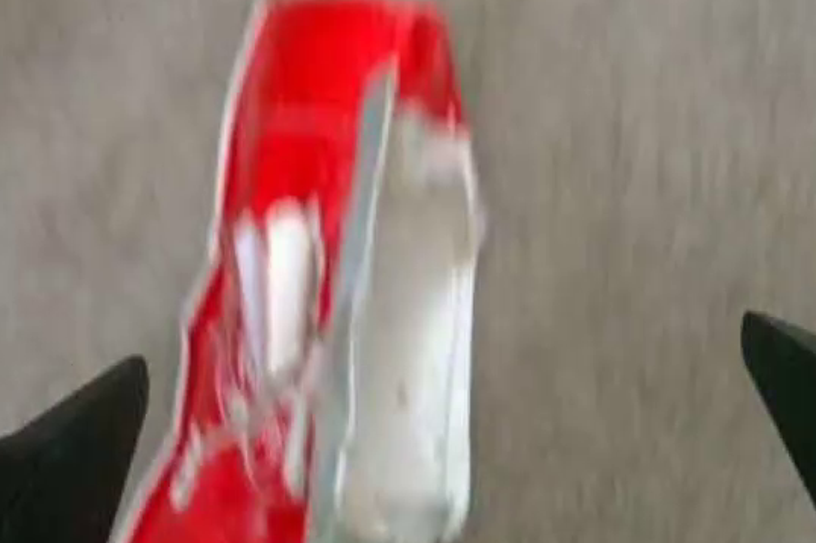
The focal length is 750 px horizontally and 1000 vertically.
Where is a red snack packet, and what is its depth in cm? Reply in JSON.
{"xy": [244, 528], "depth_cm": 18.1}
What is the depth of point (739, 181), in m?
0.224
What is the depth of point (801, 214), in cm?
21.9
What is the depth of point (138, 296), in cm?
23.3
